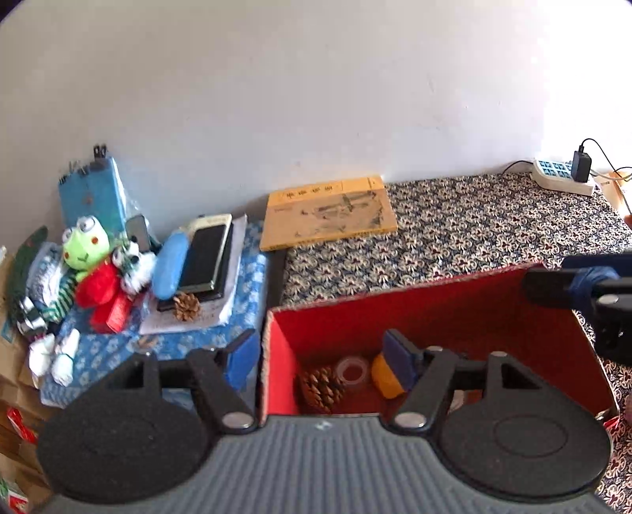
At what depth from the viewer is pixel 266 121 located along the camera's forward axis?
0.52 meters

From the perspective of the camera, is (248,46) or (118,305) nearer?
(248,46)

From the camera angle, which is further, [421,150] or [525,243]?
[421,150]

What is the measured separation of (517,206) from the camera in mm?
489

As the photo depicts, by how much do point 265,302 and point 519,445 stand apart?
0.45m

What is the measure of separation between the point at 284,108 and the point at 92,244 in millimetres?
497

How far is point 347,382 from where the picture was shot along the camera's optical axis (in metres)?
0.31

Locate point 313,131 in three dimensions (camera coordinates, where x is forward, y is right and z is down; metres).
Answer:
(0.539, -0.024, -0.258)

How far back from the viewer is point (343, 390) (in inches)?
11.53

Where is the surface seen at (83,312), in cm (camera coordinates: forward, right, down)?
(50.3, -56.1, 11.6)

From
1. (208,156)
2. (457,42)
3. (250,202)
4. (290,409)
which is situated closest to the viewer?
(290,409)

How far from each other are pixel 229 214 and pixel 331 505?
684 mm

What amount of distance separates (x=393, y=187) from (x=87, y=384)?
74.3cm

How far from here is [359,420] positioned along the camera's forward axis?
6.1 cm

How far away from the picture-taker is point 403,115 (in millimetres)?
513

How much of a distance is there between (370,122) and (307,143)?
13.3 cm

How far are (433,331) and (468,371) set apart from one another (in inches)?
9.40

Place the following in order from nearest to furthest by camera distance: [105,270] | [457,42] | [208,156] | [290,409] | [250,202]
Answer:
1. [290,409]
2. [457,42]
3. [105,270]
4. [208,156]
5. [250,202]

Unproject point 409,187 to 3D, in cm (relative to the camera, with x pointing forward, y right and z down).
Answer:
(59.0, 17.8, -15.9)

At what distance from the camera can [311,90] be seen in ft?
1.58

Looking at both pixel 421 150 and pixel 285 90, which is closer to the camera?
pixel 285 90

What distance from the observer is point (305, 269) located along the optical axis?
1.553 feet

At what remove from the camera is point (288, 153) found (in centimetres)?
57.1
